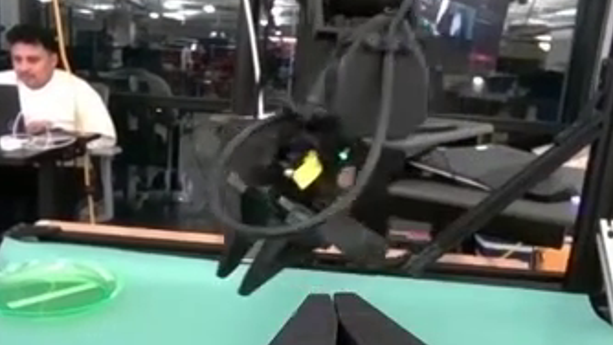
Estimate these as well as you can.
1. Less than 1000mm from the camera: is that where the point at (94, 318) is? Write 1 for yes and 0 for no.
1
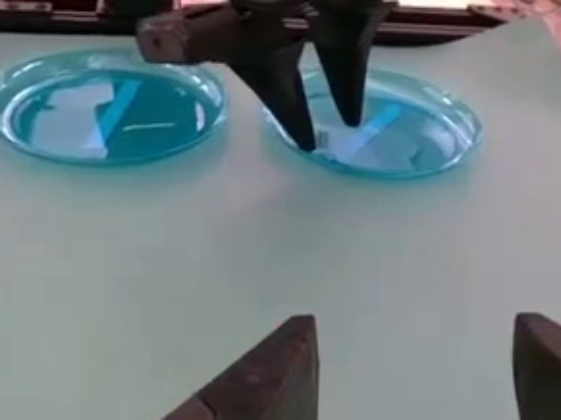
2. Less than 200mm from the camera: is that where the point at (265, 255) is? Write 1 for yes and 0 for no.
0
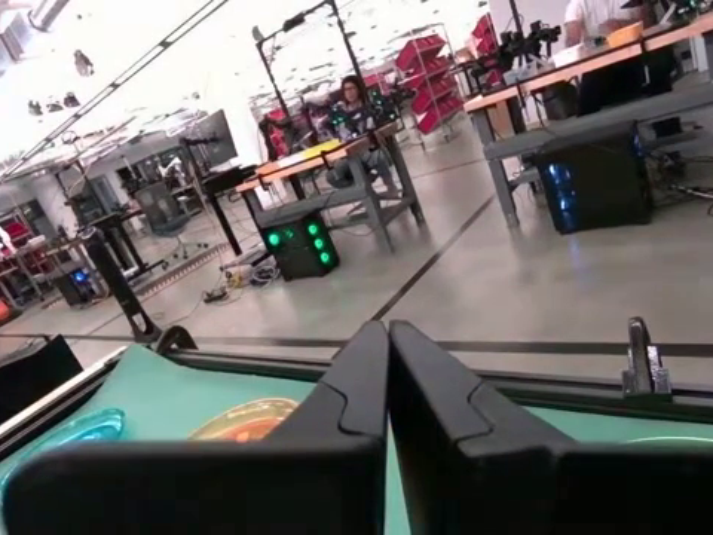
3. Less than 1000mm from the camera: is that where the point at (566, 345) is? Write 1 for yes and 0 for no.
0
